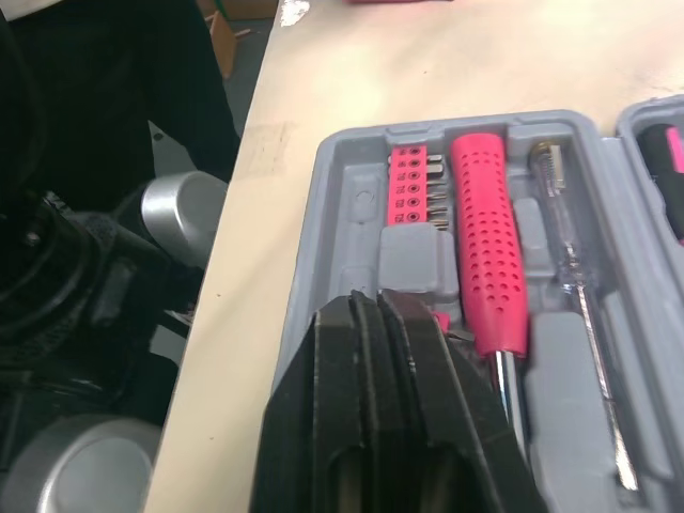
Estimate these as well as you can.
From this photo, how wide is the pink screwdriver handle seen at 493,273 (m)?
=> Roughly 0.020 m
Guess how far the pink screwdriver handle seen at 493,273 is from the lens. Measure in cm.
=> Roughly 14.3 cm
